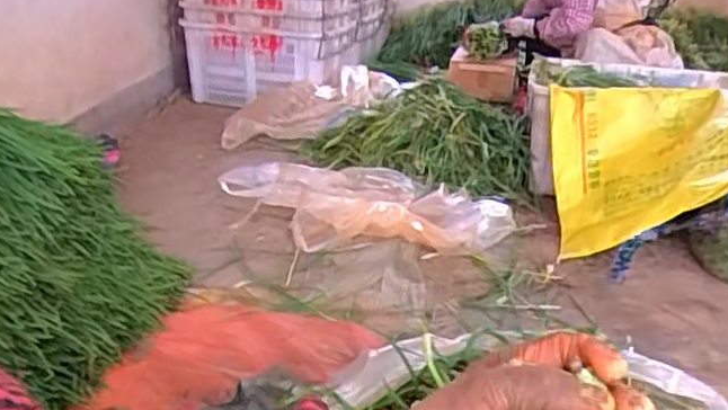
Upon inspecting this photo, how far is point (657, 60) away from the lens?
253.0 cm

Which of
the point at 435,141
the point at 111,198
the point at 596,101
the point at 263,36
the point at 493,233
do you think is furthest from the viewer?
the point at 263,36

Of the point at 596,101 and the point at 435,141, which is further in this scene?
the point at 435,141

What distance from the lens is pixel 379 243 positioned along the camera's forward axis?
179.6cm

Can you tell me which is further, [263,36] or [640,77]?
[263,36]

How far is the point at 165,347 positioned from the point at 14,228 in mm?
395

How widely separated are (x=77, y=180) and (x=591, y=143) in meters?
1.34

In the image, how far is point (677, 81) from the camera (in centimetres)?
225.4

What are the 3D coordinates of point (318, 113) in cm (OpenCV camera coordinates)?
(-17.4, -35.0, 267.6)

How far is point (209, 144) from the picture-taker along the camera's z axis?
242.2cm

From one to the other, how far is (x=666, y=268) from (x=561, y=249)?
26.4cm

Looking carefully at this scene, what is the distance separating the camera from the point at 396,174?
2017mm

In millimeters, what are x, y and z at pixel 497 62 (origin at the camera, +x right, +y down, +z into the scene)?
(504, -539, 2649)

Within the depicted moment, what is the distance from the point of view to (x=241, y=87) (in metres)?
2.81

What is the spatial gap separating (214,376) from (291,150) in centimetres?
122.7

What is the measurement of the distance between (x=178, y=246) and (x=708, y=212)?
4.454 ft

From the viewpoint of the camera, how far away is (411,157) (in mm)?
2133

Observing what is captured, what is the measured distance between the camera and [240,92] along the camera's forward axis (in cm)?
281.5

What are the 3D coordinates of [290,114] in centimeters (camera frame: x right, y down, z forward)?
(-29.0, -35.6, 275.4)

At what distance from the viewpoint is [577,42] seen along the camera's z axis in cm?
250.4

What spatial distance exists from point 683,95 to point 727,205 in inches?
13.42

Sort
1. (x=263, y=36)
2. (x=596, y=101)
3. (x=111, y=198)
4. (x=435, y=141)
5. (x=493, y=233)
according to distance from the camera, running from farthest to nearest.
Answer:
(x=263, y=36)
(x=435, y=141)
(x=596, y=101)
(x=493, y=233)
(x=111, y=198)

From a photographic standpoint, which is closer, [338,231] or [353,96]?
[338,231]
